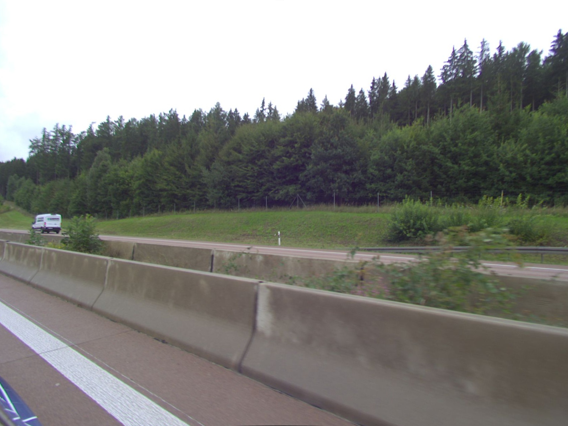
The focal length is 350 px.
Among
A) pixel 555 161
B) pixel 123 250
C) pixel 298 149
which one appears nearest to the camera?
pixel 123 250

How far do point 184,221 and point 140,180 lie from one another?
2434 centimetres

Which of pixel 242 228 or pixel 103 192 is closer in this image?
pixel 242 228

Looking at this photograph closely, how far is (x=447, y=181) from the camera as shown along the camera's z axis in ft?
109

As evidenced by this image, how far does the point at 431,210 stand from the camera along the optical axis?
25.2 m

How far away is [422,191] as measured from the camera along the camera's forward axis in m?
34.7

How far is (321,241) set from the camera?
29.9 metres

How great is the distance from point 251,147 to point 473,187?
2785cm

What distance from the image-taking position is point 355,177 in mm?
37557

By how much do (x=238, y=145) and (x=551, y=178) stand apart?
37018mm

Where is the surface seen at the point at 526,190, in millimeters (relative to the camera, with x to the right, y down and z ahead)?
(20305, -1816, 29743)

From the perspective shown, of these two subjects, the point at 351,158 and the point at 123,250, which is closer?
the point at 123,250

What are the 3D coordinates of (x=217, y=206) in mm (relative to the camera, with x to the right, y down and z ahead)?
(-9724, -954, 51796)

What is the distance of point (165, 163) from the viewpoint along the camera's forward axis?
204ft

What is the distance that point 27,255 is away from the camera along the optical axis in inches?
340

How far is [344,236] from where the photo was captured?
1158 inches

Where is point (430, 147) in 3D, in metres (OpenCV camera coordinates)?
(13.98, -6.07, 33.97)

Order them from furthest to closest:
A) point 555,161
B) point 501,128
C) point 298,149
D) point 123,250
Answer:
point 298,149 > point 501,128 > point 555,161 > point 123,250

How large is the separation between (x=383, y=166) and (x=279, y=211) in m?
12.7

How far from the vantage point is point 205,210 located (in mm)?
51396

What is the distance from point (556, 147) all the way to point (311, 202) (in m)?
23.3

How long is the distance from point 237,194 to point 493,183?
30.4 metres
